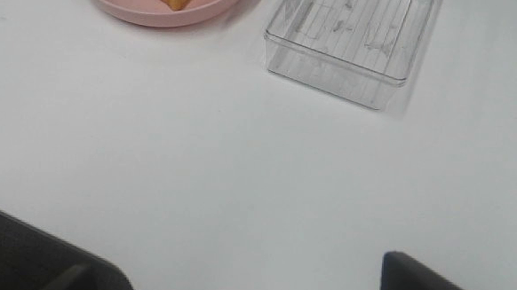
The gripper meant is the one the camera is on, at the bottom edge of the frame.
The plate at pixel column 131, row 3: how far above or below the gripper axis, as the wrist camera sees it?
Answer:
Up 72 mm
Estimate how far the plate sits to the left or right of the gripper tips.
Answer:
Left 99 mm
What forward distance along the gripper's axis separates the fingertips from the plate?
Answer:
407 mm
